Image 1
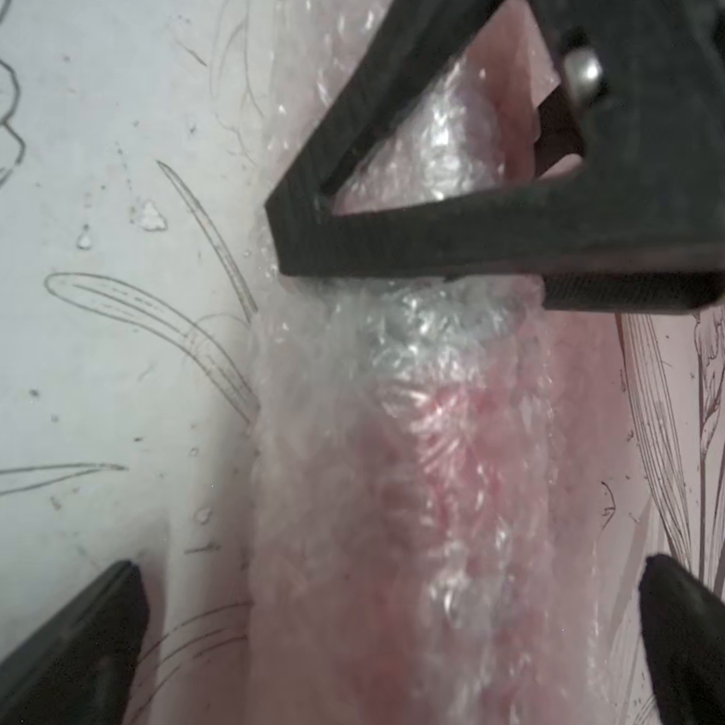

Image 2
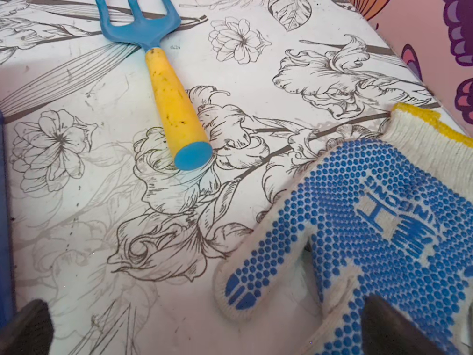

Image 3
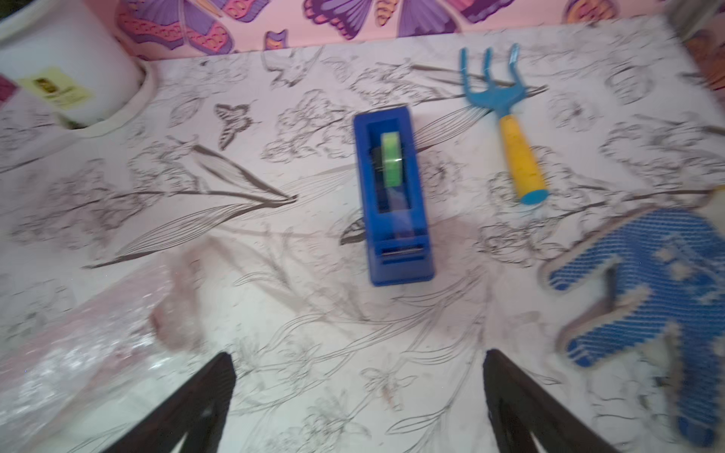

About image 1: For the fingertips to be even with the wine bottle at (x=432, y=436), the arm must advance 1.0 centimeters.
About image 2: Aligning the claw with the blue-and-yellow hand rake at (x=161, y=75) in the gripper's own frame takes 3.4 centimeters to the left and 2.4 centimeters up.
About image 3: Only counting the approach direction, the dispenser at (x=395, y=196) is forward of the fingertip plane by 15.5 centimeters.
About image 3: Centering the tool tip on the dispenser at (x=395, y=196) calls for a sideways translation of 3.3 centimeters to the right.
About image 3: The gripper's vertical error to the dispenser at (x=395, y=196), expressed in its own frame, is 0.4 centimeters up.
